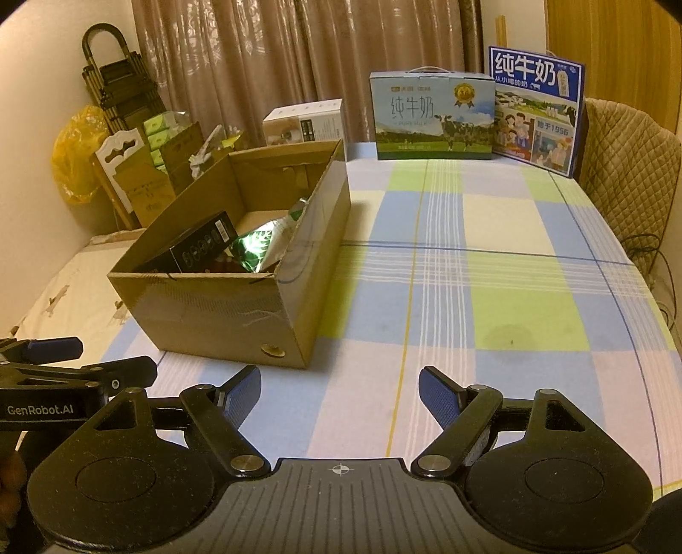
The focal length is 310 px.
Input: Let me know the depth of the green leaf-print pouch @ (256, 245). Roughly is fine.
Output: approx. 43cm
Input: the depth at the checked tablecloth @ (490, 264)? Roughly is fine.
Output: approx. 41cm
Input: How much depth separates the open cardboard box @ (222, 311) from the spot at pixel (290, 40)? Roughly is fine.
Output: approx. 91cm
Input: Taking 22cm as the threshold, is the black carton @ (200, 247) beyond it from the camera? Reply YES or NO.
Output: YES
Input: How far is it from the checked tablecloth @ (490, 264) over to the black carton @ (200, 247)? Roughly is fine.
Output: approx. 38cm
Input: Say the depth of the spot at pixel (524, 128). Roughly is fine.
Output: approx. 57cm
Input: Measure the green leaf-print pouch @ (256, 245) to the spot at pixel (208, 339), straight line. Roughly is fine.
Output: approx. 16cm
